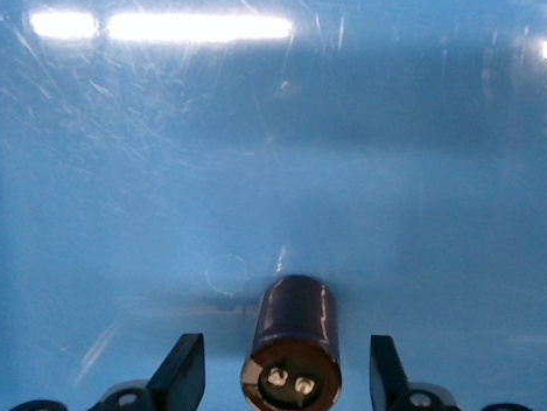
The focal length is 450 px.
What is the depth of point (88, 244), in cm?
16.6
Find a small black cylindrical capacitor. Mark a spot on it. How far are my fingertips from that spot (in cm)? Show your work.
Where the fingertips would meet: pixel (285, 373), depth ~ 16.4 cm
Small black cylindrical capacitor: pixel (290, 378), depth ~ 13.2 cm
Forward = object depth - fingertip depth = 13.2 - 16.4 = -3.2 cm
Right of the fingertips ~ 0.4 cm
Down from the fingertips ~ -1.1 cm
Distance = sqrt(forward**2 + right**2 + down**2) = sqrt((-3.2)**2 + 0.4**2 + (-1.1)**2) = 3.4 cm
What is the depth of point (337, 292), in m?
0.17
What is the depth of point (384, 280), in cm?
16.9
